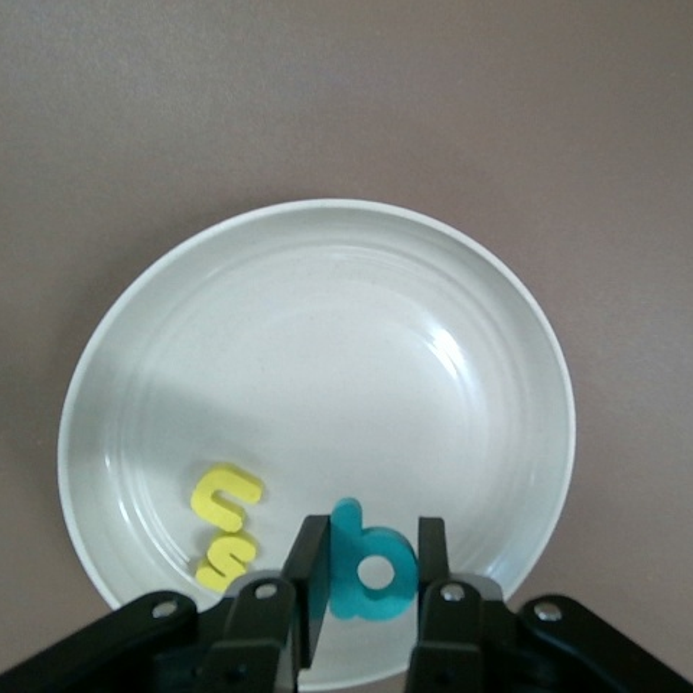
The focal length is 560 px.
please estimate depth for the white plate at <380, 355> 9.2 inches
